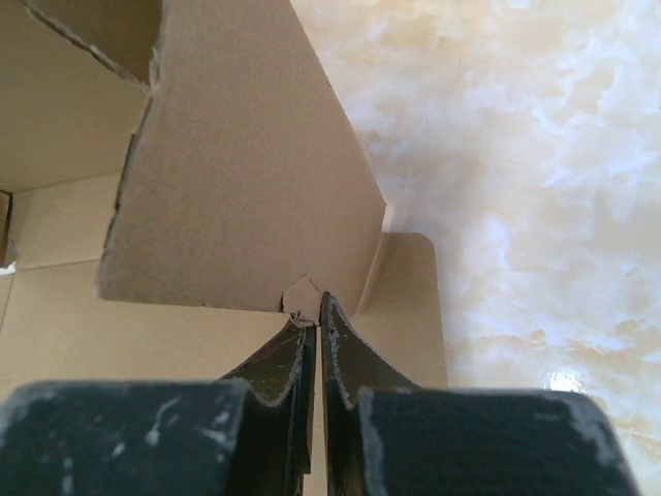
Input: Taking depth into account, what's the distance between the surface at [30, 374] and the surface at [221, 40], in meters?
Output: about 0.307m
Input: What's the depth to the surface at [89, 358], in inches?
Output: about 10.7in
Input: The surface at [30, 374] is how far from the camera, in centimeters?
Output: about 28.1cm
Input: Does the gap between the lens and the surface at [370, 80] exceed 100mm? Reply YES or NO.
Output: YES
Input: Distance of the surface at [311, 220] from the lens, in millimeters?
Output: about 133mm
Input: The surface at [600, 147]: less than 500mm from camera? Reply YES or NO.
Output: YES
